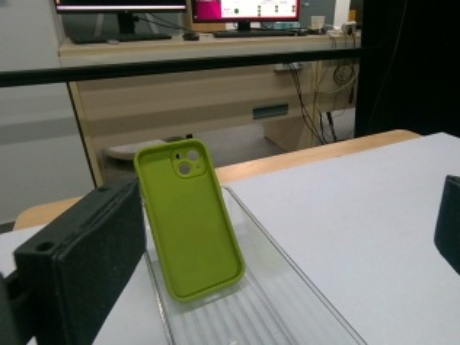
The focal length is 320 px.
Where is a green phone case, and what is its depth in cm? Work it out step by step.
Position in the image: (188, 217)
Edge pixels: (166, 142), (212, 299)
Size in the image = sqrt((212 - 166)^2 + (299 - 142)^2) = 164 px
Actual size: about 16.0 cm
Depth = focal length * actual size / size in the image = 320 * 16.0 / 164 = 31.2 cm
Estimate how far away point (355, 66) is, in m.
1.784
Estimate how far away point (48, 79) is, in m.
0.933
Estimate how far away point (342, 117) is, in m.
2.165
